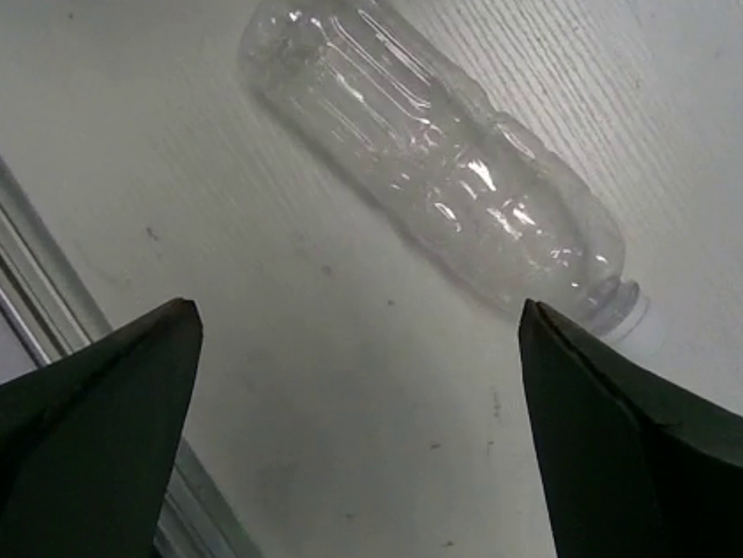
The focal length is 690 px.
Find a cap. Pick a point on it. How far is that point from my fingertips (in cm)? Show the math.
Where the fingertips would meet: at (359, 317), depth ≈ 14.9 cm
Cap: at (637, 339), depth ≈ 32.4 cm
Forward = object depth − fingertip depth = 32.4 − 14.9 = 17.5 cm
Right of the fingertips ≈ 12.4 cm
Down from the fingertips ≈ 3.0 cm
Distance = √(forward² + right² + down²) = √(17.5² + 12.4² + 3.0²) = 21.7 cm
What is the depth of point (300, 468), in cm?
34.1
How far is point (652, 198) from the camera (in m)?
0.318
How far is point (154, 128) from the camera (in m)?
0.328
